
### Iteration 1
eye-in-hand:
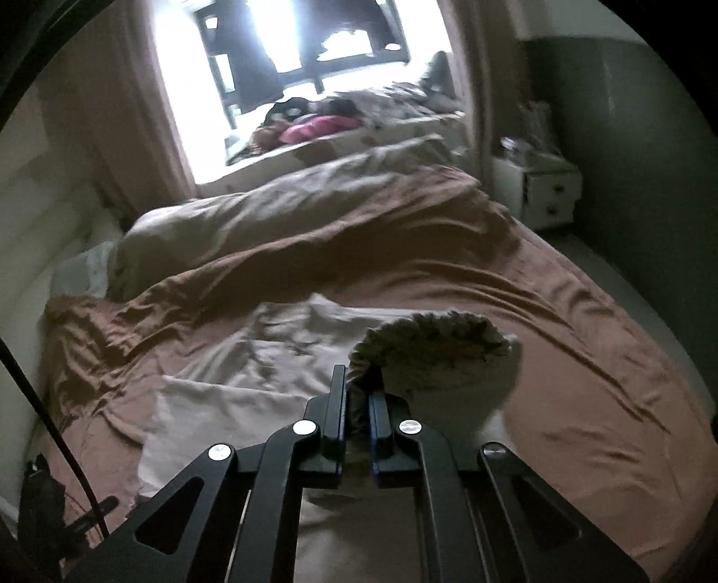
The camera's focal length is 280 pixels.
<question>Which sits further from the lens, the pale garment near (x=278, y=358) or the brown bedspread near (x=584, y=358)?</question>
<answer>the pale garment</answer>
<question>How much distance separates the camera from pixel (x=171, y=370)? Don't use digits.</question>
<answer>fifty-seven centimetres</answer>

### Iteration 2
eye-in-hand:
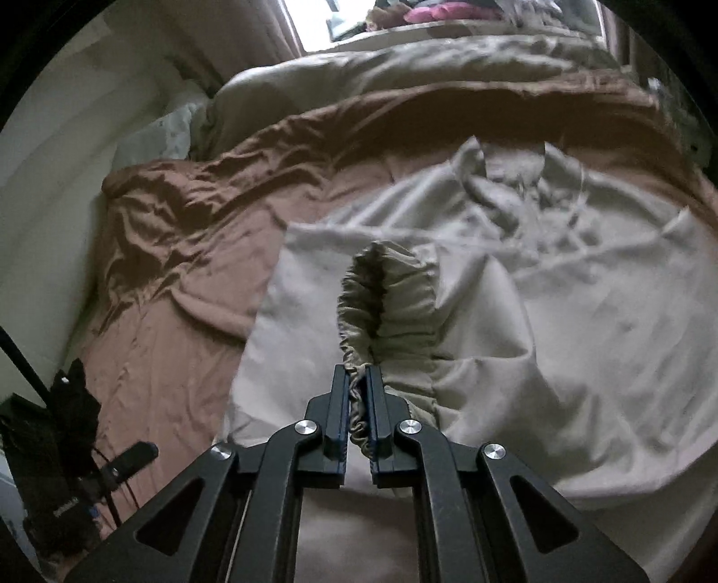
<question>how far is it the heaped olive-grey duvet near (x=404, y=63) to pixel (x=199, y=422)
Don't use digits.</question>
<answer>eighty-five centimetres</answer>
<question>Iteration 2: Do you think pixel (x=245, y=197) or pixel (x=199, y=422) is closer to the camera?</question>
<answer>pixel (x=199, y=422)</answer>
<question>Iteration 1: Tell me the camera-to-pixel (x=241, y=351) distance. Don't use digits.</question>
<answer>fifty-seven centimetres</answer>
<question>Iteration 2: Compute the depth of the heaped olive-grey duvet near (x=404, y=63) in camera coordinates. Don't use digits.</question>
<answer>fifty-two centimetres</answer>
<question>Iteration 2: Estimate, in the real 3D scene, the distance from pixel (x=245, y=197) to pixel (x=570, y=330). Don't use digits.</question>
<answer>fifty-seven centimetres</answer>
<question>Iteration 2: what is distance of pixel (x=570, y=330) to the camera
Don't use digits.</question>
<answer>twenty-one centimetres</answer>
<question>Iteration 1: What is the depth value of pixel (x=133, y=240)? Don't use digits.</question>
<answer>eighty-one centimetres</answer>
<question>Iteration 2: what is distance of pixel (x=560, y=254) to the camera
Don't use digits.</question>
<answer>twenty-five centimetres</answer>
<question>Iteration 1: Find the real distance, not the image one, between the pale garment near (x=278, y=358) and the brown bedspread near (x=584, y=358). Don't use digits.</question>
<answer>fifty-five centimetres</answer>
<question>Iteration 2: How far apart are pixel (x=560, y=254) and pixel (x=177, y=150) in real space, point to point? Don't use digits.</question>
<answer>one hundred two centimetres</answer>
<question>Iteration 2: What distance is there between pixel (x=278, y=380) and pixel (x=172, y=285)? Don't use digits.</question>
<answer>thirty-six centimetres</answer>
